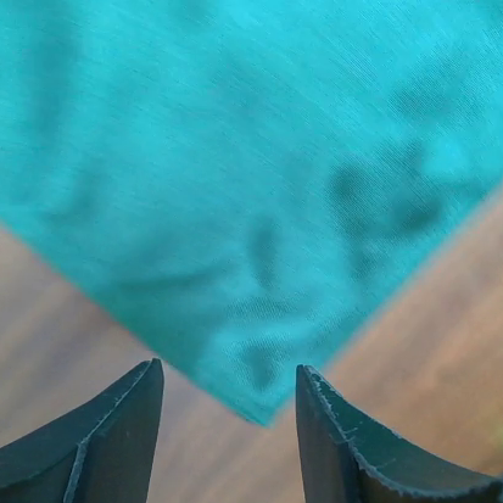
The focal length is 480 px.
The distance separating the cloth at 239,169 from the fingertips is 8.1cm.
